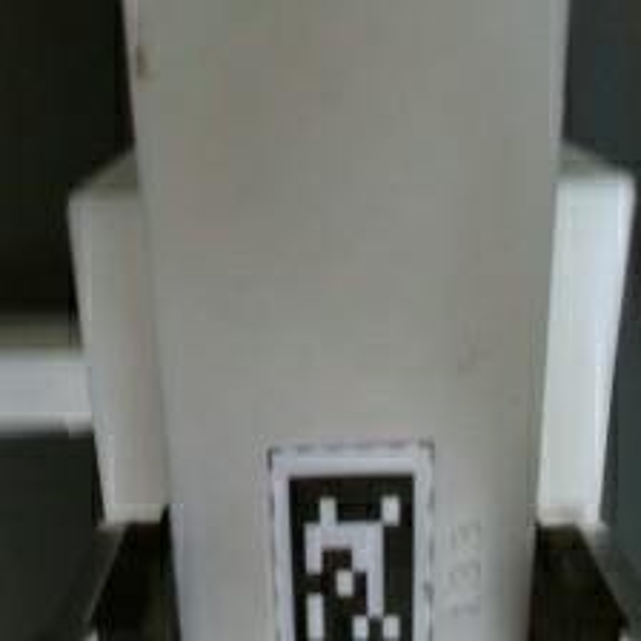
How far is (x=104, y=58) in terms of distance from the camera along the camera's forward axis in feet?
0.706

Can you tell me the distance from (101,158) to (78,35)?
0.033 meters

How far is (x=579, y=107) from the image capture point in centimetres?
21.6

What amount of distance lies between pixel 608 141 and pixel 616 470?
4.05 inches

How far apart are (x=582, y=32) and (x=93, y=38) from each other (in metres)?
0.228

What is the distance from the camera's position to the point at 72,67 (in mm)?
216

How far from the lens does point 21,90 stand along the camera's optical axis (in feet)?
0.716

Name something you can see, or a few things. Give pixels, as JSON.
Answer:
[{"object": "panel", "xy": [344, 258]}]

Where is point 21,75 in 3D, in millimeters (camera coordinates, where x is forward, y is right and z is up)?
(217, -146, 65)

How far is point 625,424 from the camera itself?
244mm

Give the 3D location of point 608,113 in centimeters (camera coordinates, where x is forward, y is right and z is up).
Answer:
(21.6, 13.5, 5.4)

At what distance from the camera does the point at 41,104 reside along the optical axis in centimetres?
21.9

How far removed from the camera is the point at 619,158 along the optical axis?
0.219 meters

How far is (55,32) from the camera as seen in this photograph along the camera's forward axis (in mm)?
213

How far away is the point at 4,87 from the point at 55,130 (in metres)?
0.027
